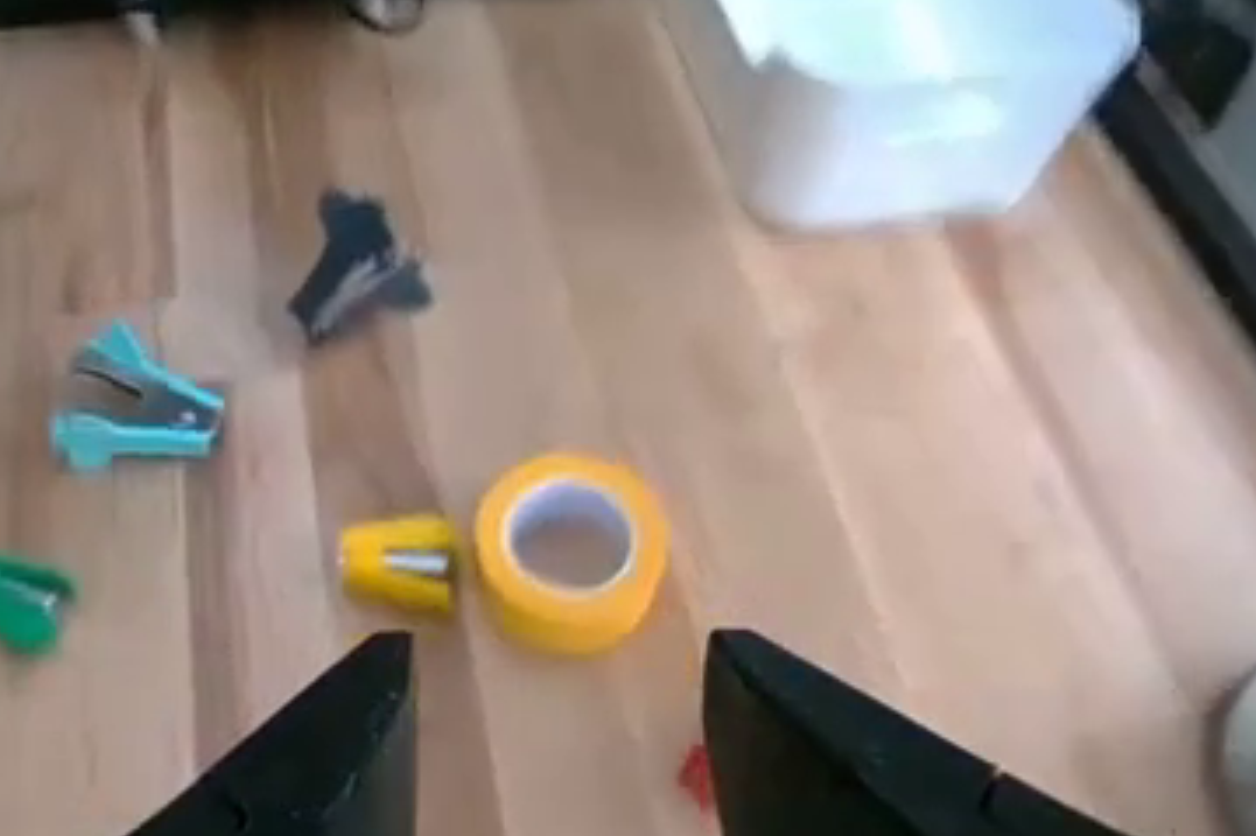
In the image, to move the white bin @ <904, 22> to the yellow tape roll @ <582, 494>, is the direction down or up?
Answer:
Down
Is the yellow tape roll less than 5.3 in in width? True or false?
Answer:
True
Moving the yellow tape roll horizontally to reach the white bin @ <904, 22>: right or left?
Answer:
Right
